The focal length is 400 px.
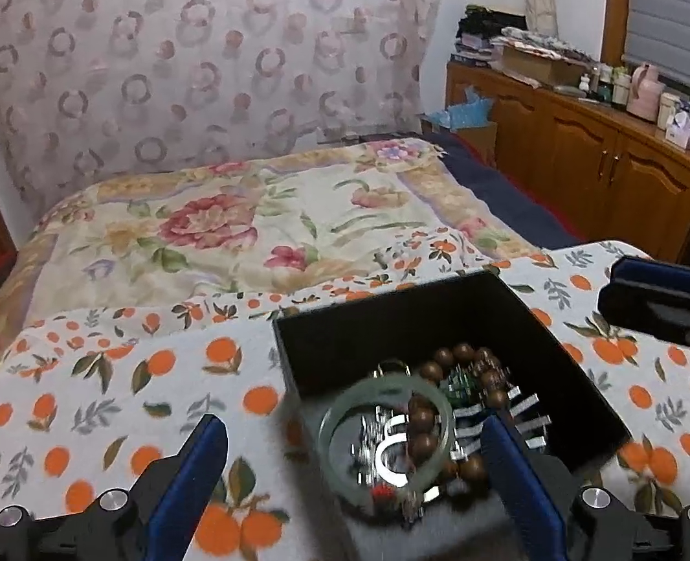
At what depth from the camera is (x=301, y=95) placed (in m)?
1.833

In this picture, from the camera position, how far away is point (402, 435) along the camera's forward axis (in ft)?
0.598

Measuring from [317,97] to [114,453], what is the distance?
6.437 feet

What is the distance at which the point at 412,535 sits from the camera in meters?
0.154

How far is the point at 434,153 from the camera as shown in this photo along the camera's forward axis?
1.274 metres

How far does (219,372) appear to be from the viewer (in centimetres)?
23.5

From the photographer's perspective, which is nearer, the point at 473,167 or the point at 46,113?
the point at 473,167

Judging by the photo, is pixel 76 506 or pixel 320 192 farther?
pixel 320 192

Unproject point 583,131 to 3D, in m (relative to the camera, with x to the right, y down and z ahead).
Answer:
(0.908, -0.594, 1.263)

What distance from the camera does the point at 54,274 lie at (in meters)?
0.729

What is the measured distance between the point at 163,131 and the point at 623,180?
197.1 centimetres

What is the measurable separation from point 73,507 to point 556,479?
229 mm

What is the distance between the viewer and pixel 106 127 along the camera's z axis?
1.556m

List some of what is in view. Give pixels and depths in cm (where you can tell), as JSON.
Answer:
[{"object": "green jade bangle", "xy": [336, 463]}, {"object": "brown bead bracelet", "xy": [424, 436]}, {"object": "black open box", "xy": [485, 300], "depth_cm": 22.2}, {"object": "orange-print cloth", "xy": [65, 430], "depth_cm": 19.4}, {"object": "floral bedspread", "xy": [252, 228], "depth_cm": 92.2}, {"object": "silver hair comb", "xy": [518, 410]}]

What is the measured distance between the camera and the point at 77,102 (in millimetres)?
1424

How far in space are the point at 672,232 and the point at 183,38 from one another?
6.870 feet

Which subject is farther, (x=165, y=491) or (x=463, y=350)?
(x=463, y=350)

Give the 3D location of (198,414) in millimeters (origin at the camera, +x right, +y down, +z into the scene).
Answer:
(-86, 76, 210)
